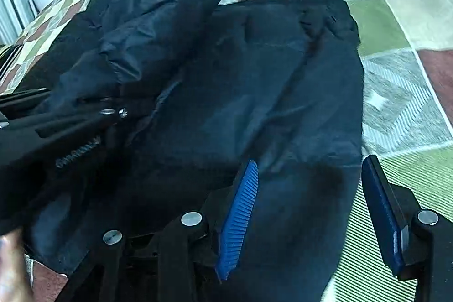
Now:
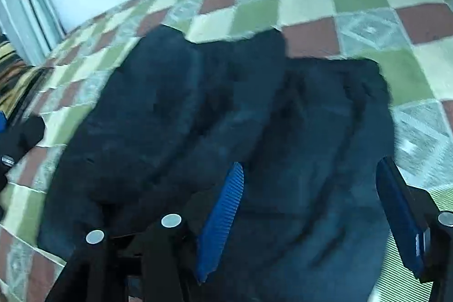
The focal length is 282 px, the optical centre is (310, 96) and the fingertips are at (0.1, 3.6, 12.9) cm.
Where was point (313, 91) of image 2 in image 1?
[260, 28]
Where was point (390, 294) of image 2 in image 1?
[351, 290]
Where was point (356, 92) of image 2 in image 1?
[315, 28]
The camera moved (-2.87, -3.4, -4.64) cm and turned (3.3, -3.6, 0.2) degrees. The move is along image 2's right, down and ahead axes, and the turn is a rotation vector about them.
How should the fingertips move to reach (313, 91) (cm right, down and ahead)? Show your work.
In image 1: (260, 28)
Lens distortion: small
Without the rotation = (260, 28) rotated by (-3.3, 3.6, -0.2) degrees = (278, 46)
Shift in y = 46 - 91 = -45 px
Pixels from centre = 46 - 96 = -50 px
Depth = (focal length · move down - pixels from centre · move ahead) / shift = (282 · (-3.4) - (-50) · (-4.64)) / (-45) = (-958.8 - 232) / (-45) = -1190.8 / (-45) = 26.5 cm
Right of the camera = (x - centre x) · depth / focal length = (313 - 310) · 26.5 / 282 = 0.3 cm
Down from the camera = (y - centre y) · depth / focal length = (91 - 96) · 26.5 / 282 = -0.5 cm
Offset = (right, down, depth) - fingertips = (0.3, -0.5, 26.5) - (0.1, 3.6, 12.9) = (0.2, -4.1, 13.6) cm
Between the fingers? no
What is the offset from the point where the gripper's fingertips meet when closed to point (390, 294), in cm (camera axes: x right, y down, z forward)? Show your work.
In image 1: (351, 290)
Lens distortion: too large to triangulate
Estimated depth ≈ 16.6 cm
Right of the camera ≈ 6.0 cm
Down from the camera ≈ 14.9 cm
Offset = (right, down, depth) - fingertips = (6.0, 14.9, 16.6) - (0.1, 3.6, 12.9) = (5.9, 11.3, 3.7) cm
Between the fingers? no
